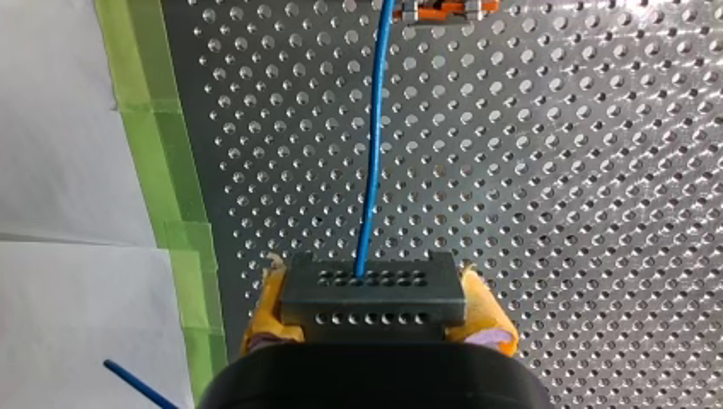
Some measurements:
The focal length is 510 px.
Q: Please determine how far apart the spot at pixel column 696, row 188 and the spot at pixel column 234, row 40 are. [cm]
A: Around 35.2 cm, point to point.
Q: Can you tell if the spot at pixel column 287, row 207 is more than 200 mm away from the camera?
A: Yes
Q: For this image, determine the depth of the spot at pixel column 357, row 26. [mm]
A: Somewhere near 356 mm.
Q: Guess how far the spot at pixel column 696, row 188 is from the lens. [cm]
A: Approximately 37.7 cm.
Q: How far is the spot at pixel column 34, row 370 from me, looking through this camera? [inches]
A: I'd estimate 21.5 in.
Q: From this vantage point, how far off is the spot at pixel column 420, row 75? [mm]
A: The depth is 365 mm.
